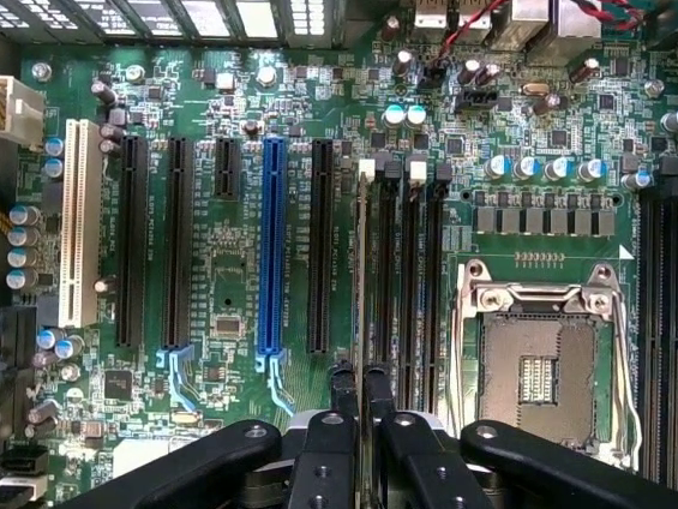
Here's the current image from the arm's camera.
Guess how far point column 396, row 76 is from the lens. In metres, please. Maybe 0.208 metres.
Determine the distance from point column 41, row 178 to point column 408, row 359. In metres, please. My estimate is 0.178 metres.
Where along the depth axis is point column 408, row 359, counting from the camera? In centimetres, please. 20.3 centimetres.
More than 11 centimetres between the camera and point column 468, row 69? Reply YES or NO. YES.
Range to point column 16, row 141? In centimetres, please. 19.0 centimetres.
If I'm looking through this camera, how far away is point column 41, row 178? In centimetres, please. 20.1 centimetres from the camera.
